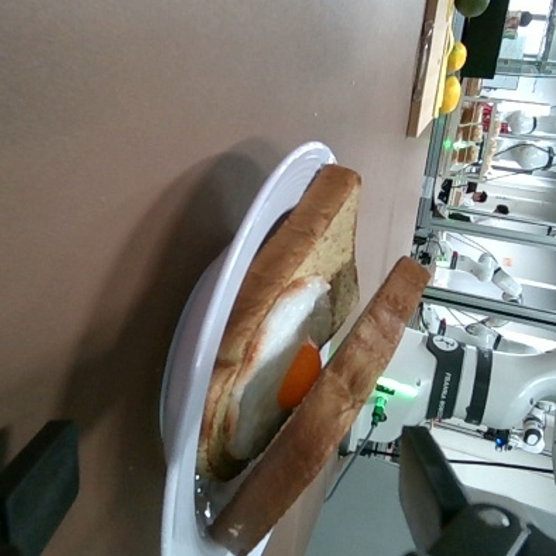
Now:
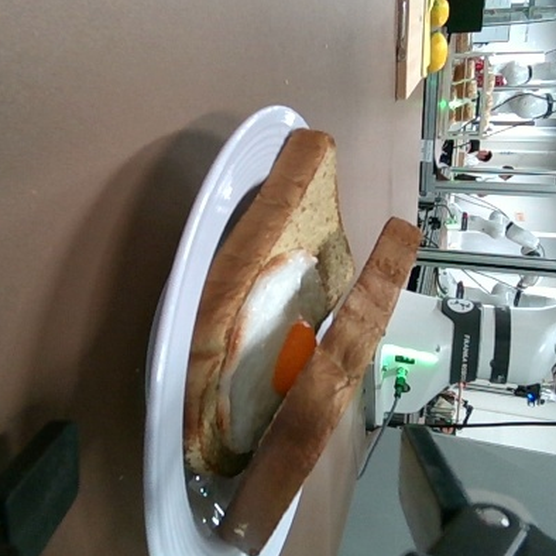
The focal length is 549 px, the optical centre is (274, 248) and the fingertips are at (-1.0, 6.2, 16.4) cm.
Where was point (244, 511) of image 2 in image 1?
[242, 512]
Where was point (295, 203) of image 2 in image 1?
[320, 233]
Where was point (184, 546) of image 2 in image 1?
[187, 538]
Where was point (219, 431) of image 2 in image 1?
[224, 435]
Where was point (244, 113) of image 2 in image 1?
[281, 143]
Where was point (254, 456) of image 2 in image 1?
[255, 463]
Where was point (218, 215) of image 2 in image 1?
[255, 238]
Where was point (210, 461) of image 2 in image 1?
[212, 463]
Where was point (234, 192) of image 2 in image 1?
[269, 218]
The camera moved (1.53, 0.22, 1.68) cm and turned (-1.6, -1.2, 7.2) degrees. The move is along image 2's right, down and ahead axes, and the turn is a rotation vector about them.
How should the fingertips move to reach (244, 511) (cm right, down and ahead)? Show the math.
In image 1: (242, 512)
Lens distortion: small
Corrected for the turn = (242, 512) rotated by (1.6, 1.2, -7.2) degrees = (286, 494)
Disparity in x = 286 - 244 = 42 px
Pixels from centre = 286 - 274 = 12 px
Depth = (focal length * move right - pixels from centre * move ahead) / disparity = (549 * 1.53 - 12 * 1.68) / 42 = (839.97 - 20.16) / 42 = 819.81 / 42 = 19.5 cm
Right of the camera = (x - centre x) * depth / focal length = (244 - 274) * 19.5 / 549 = -1.1 cm
Down from the camera = (y - centre y) * depth / focal length = (511 - 248) * 19.5 / 549 = 9.3 cm
From the fingertips = (right, down, depth) - fingertips = (-1.1, 9.3, 19.5) - (-1.0, 6.2, 16.4) = (-0.1, 3.1, 3.1) cm
If I closed now, would that point be between the fingertips? no
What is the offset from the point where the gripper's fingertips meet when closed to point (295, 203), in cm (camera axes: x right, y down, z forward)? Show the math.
In image 1: (320, 233)
Lens distortion: small
Corrected for the turn = (320, 233) rotated by (1.6, 1.2, -7.2) degrees = (328, 211)
Disparity in x = 328 - 295 = 33 px
Pixels from centre = 328 - 274 = 54 px
Depth = (focal length * move right - pixels from centre * move ahead) / disparity = (549 * 1.53 - 54 * 1.68) / 33 = (839.97 - 90.72) / 33 = 749.25 / 33 = 22.7 cm
Right of the camera = (x - centre x) * depth / focal length = (295 - 274) * 22.7 / 549 = 0.9 cm
Down from the camera = (y - centre y) * depth / focal length = (203 - 248) * 22.7 / 549 = -1.9 cm
From the fingertips = (right, down, depth) - fingertips = (0.9, -1.9, 22.7) - (-1.0, 6.2, 16.4) = (1.9, -8.1, 6.3) cm
If I closed now, would that point be between the fingertips? no
